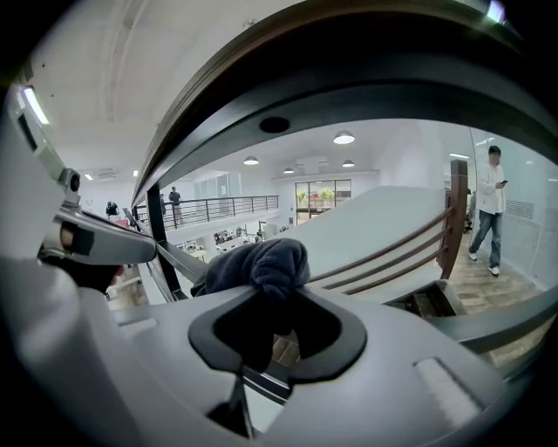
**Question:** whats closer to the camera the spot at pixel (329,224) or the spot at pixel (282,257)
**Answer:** The spot at pixel (282,257), I think.

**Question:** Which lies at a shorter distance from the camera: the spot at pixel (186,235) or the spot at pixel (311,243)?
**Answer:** It's the spot at pixel (311,243).

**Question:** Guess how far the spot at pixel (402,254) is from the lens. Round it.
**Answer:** That's 1.1 m.

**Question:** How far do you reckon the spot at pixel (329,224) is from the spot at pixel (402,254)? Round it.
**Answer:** About 0.9 m apart.

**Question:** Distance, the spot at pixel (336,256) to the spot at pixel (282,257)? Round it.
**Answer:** Best guess: 1.6 m.

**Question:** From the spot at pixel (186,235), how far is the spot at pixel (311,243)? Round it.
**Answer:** Looks like 4.0 m.

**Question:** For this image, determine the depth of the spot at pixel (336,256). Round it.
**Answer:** It's 1.5 m away.

